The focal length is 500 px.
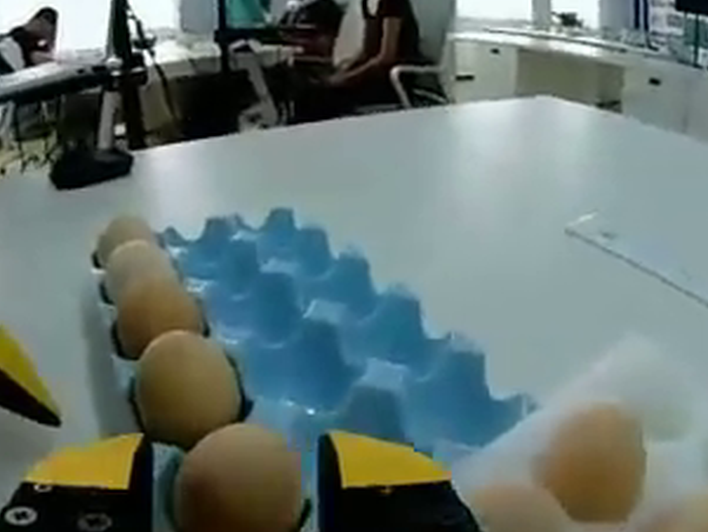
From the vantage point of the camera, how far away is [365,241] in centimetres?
38.5

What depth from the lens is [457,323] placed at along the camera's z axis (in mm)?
291

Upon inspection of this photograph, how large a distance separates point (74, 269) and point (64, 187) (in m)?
0.207

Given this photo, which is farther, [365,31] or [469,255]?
[365,31]

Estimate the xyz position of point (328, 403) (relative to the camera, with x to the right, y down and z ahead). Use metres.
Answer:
(-0.009, 0.056, 0.199)

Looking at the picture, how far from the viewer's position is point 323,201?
0.456 m

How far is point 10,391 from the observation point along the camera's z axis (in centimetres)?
16.4

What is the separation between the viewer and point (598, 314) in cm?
29.8

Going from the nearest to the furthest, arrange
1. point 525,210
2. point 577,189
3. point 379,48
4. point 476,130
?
point 525,210, point 577,189, point 476,130, point 379,48

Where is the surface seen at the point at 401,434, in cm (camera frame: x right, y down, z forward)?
(2.0, 6.3, 18.1)

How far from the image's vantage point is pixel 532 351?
0.267m

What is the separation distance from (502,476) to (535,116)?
31.92 inches

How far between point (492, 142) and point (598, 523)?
0.592 metres

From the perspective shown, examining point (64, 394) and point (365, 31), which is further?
point (365, 31)

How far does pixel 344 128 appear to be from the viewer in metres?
0.723

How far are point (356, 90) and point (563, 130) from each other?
1.421 m

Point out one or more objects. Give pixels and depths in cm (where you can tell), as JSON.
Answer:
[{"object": "end egg", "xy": [238, 493], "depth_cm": 13.0}, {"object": "white tray", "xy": [650, 406]}, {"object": "blue egg tray", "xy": [344, 328], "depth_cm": 22.3}]

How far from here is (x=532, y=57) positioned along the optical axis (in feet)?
8.982
